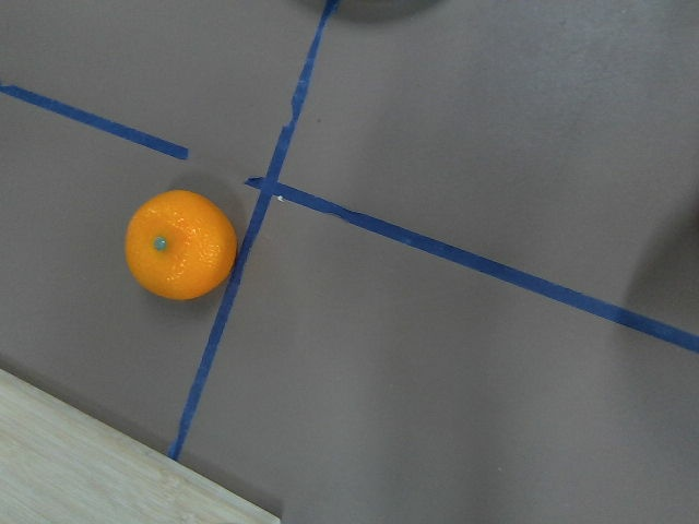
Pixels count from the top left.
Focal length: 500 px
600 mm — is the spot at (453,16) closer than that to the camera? yes
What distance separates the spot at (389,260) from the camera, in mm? Maybe 357 mm.
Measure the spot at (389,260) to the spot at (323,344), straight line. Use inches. The distance is about 3.1 in.
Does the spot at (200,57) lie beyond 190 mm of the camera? yes
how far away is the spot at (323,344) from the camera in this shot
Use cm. Depth: 36.9 cm.
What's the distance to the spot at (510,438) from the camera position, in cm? It's 33.9 cm away.
